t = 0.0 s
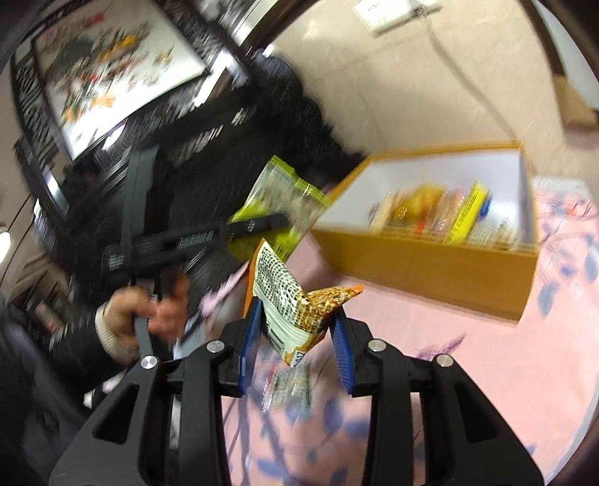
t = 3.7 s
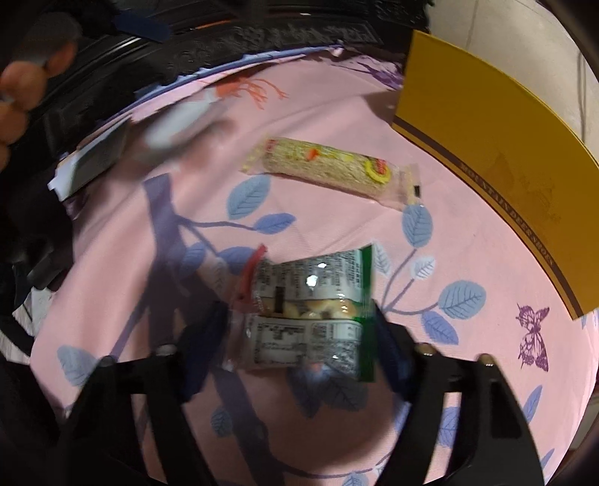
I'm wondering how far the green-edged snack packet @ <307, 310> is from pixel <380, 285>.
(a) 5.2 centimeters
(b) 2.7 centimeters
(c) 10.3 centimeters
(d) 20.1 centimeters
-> a
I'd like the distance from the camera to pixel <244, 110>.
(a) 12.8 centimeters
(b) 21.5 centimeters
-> b
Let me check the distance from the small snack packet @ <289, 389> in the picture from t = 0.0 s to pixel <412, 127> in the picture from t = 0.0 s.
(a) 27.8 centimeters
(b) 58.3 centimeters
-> b
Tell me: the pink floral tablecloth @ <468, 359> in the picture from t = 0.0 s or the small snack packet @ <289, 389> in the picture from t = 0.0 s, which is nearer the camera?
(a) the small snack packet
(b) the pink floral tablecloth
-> b
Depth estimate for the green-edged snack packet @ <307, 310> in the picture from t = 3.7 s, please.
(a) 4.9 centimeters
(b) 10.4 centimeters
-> b
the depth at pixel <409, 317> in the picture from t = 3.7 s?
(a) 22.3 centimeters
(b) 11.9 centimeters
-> b
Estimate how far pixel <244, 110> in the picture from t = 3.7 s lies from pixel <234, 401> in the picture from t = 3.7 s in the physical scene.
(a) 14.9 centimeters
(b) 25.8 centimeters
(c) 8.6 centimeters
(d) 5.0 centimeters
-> b
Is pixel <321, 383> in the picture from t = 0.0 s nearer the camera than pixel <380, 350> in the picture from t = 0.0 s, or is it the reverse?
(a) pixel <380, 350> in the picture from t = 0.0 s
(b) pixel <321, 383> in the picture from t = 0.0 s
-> a
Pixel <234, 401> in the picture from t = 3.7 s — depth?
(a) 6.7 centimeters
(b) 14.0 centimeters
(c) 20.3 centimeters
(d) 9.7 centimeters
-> d
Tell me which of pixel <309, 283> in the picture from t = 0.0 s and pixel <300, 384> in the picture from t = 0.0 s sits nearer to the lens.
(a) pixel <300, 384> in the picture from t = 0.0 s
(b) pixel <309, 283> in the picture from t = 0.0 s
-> a
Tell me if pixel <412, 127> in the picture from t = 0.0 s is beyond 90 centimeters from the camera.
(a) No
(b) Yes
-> a
